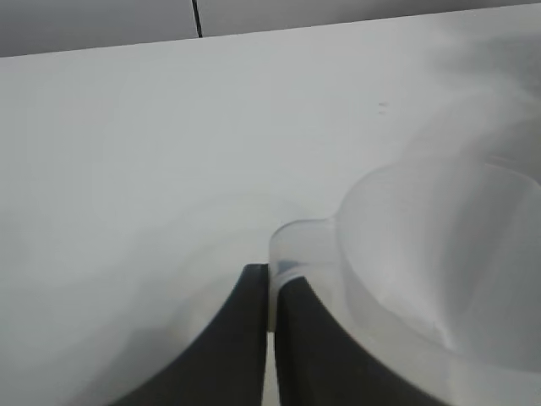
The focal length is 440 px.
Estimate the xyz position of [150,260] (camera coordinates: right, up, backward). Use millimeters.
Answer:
(-60, -33, -209)

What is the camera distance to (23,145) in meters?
0.27

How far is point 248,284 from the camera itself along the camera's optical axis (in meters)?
0.10

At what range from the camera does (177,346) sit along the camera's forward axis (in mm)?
181

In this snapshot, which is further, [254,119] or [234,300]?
[254,119]

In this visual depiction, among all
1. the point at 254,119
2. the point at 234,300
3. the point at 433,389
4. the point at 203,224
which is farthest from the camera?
the point at 254,119

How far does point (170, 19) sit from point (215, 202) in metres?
0.23

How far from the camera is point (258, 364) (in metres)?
0.07

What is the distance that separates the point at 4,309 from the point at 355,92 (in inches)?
8.94

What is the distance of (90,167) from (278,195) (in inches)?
4.37

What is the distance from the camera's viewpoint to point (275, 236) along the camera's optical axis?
0.699 feet

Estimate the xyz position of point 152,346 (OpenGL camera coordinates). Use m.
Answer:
(-0.051, -0.064, -0.181)

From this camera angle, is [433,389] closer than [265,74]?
Yes

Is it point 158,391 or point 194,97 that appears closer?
point 158,391

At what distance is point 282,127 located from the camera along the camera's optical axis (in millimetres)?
267

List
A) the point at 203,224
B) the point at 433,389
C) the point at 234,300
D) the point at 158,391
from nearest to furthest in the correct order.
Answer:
the point at 158,391 → the point at 234,300 → the point at 433,389 → the point at 203,224

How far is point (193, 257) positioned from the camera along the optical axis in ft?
0.68

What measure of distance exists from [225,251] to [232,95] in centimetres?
12.3

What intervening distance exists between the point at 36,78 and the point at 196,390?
315 millimetres

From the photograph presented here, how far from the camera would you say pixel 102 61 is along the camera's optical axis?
0.32 metres

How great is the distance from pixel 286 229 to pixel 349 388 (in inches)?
5.95

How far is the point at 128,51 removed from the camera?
0.33 metres

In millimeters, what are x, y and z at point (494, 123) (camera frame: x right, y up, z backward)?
(129, 40, -259)
